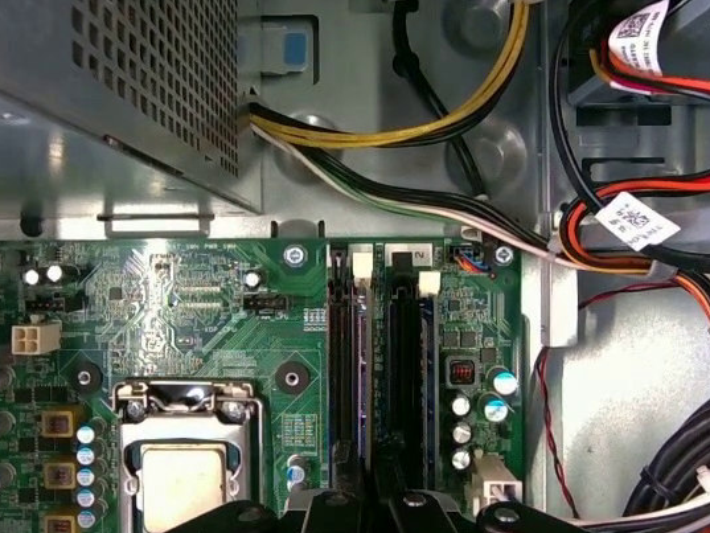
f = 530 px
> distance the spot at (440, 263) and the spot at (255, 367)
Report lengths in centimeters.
7 centimeters.
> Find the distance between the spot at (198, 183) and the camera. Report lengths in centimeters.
12 centimeters.
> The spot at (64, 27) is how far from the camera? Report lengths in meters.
0.06 meters.
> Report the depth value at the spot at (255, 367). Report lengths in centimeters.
18 centimeters.
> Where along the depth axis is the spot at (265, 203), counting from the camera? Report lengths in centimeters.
19 centimeters.
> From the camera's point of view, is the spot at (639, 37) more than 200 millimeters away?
No.
